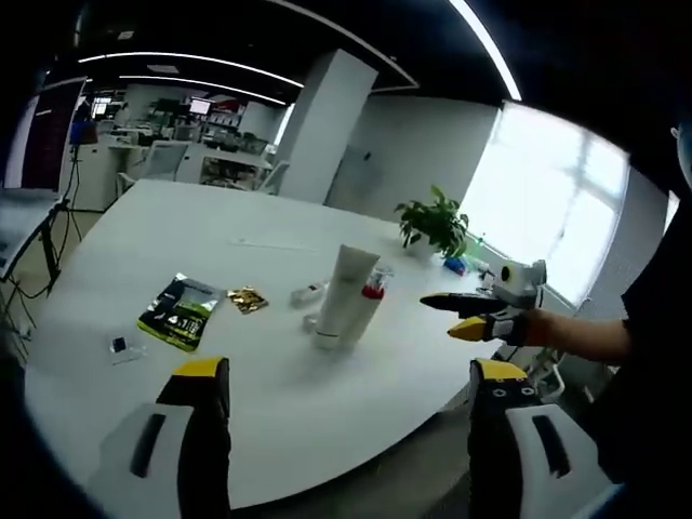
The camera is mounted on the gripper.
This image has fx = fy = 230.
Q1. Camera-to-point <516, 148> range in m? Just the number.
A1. 1.86

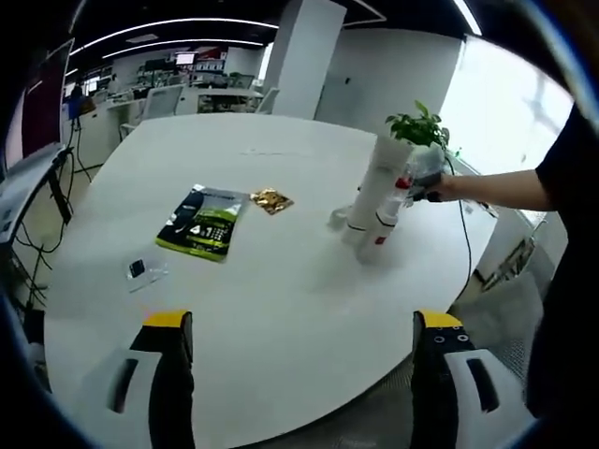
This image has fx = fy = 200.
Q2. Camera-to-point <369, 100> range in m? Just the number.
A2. 2.54

